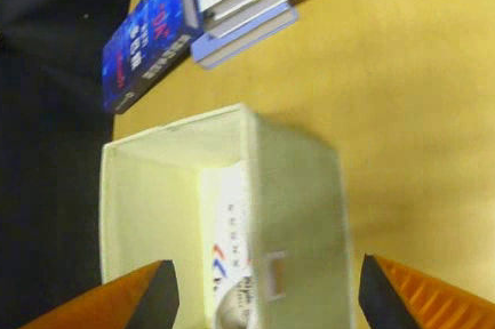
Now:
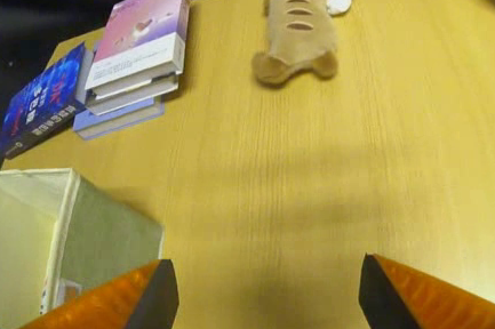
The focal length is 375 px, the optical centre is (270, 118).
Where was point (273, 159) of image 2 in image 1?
[458, 50]
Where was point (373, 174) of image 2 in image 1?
out of view
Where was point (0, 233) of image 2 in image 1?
[147, 200]
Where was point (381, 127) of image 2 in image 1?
out of view
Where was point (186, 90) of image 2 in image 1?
out of view
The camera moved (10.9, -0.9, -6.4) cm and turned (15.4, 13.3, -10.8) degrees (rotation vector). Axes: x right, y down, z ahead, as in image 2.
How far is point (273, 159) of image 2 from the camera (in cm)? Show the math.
In image 1: (458, 50)
Lens distortion: too large to triangulate
Depth ≈ 45.7 cm
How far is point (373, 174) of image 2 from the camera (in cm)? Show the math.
In image 1: out of view, so can't triangulate
Depth ≈ 40.0 cm
